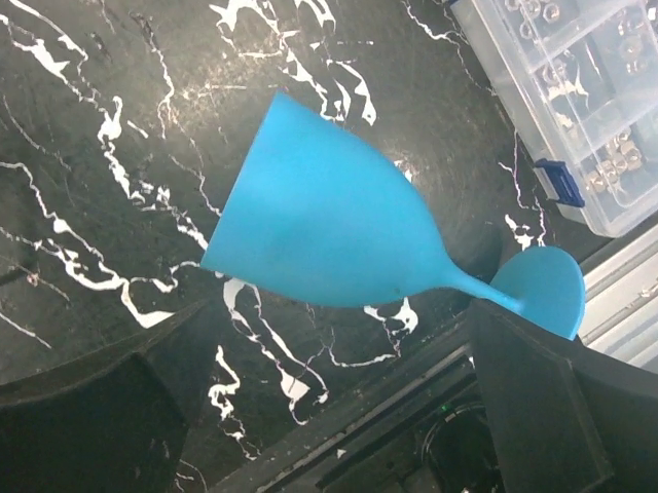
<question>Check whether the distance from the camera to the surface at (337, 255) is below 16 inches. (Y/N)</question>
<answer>Y</answer>
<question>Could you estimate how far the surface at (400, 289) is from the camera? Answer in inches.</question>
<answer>7.8 inches</answer>
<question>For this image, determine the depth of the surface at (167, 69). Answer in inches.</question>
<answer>8.7 inches</answer>
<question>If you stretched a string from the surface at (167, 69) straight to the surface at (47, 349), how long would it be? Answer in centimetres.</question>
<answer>16.2 centimetres</answer>
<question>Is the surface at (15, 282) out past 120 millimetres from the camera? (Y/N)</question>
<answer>Y</answer>
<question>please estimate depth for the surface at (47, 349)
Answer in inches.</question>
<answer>9.7 inches</answer>
